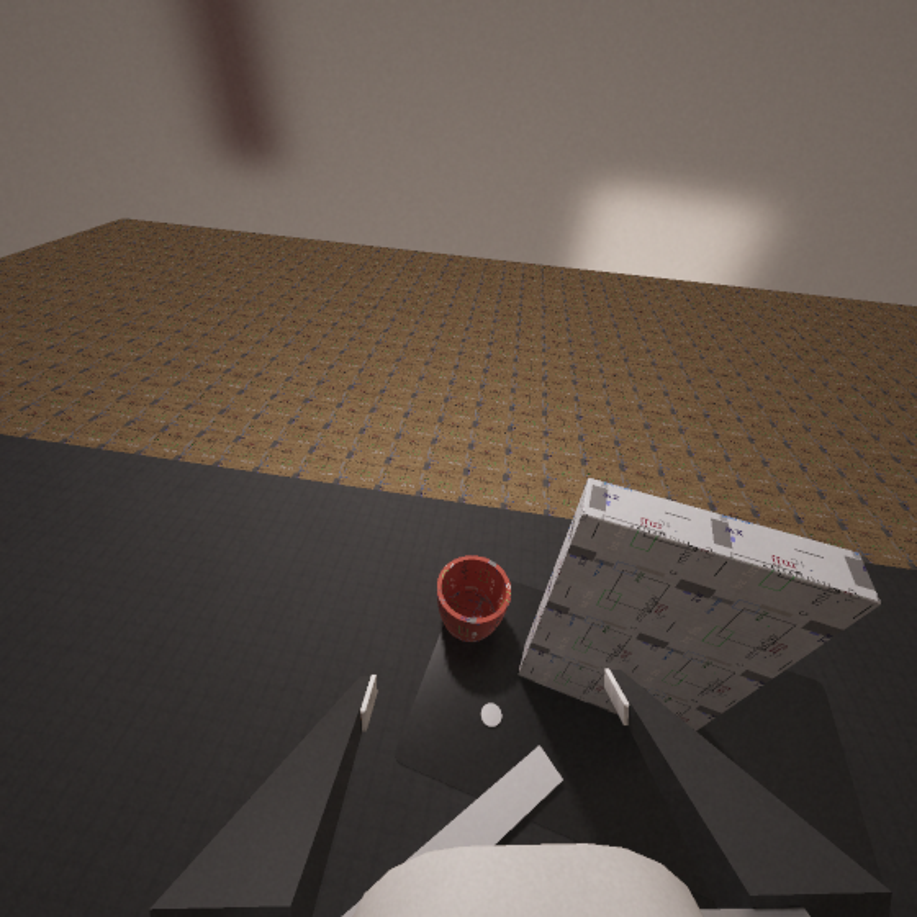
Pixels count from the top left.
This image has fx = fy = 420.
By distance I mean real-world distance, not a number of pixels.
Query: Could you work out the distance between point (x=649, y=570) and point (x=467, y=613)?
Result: ~9.9 inches
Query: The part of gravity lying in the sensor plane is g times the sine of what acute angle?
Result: ~48°
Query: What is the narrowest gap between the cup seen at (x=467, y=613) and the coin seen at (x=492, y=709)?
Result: ~2.3 inches
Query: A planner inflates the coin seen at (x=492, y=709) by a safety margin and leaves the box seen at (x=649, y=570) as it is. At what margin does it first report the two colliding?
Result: ~1.4 inches
